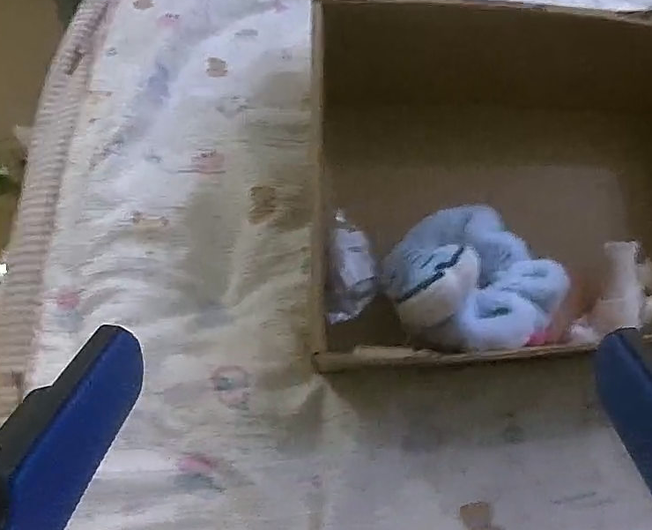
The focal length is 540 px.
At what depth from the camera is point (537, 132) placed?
35.1 centimetres

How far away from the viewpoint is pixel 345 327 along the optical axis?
0.316 metres

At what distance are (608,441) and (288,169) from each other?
273mm

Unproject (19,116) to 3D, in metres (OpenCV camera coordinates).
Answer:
(-0.571, -0.246, 0.860)

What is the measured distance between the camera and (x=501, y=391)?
28.8cm

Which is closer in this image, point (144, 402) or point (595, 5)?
point (144, 402)

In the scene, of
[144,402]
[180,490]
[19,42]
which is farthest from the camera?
[19,42]

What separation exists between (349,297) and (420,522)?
0.414ft

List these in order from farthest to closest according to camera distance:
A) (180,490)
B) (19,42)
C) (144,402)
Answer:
1. (19,42)
2. (144,402)
3. (180,490)

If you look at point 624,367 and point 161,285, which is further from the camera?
point 161,285

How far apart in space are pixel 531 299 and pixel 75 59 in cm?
43.6

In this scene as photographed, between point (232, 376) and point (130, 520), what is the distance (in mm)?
97

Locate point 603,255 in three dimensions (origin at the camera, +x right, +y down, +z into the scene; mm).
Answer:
(182, -1, 325)

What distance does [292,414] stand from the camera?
273 mm

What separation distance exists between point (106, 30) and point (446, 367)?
38.7 centimetres

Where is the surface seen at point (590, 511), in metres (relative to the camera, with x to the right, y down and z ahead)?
(0.135, 0.138, 0.245)

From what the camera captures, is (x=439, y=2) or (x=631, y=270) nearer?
(x=439, y=2)

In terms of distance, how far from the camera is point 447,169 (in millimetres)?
344

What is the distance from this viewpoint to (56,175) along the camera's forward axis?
37.3cm

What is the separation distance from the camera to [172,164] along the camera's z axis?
0.371 meters

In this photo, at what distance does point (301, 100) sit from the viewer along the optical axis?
419 millimetres

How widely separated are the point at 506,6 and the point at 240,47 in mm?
285

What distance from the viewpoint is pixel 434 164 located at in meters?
0.345
